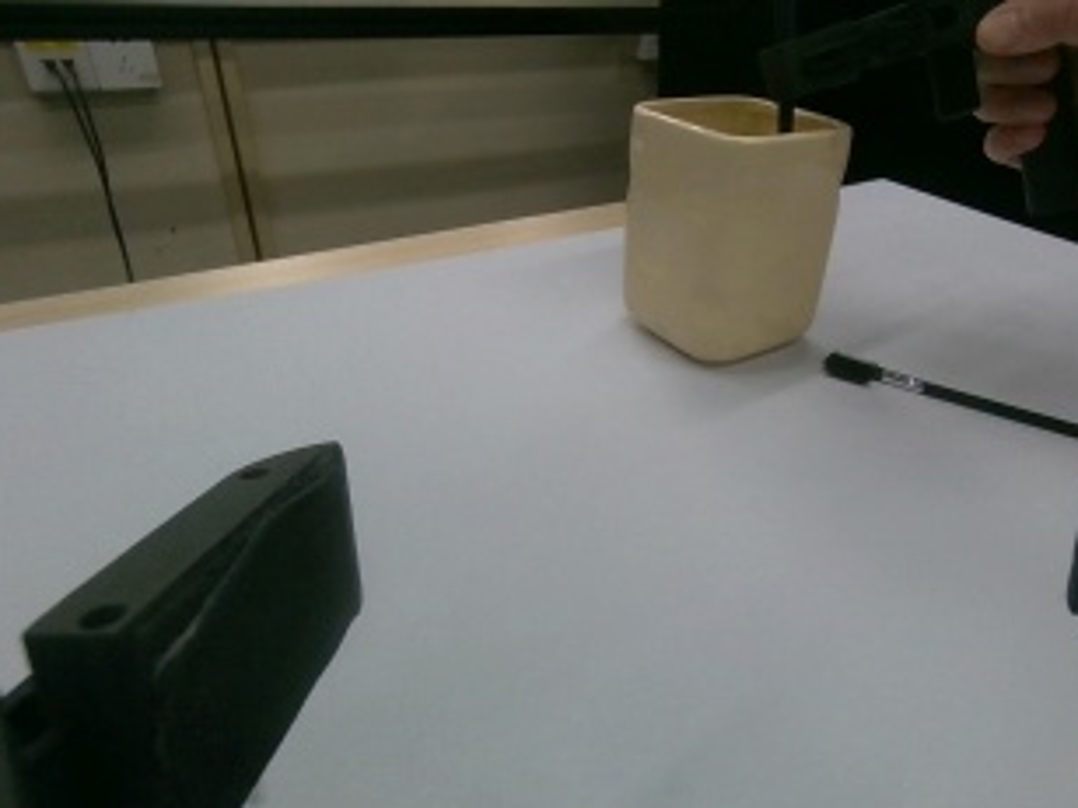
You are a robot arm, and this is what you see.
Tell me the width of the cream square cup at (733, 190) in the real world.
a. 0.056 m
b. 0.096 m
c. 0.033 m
b

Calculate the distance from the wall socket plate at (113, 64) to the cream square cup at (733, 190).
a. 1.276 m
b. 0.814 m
a

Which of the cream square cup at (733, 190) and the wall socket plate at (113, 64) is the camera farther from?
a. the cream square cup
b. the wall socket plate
b

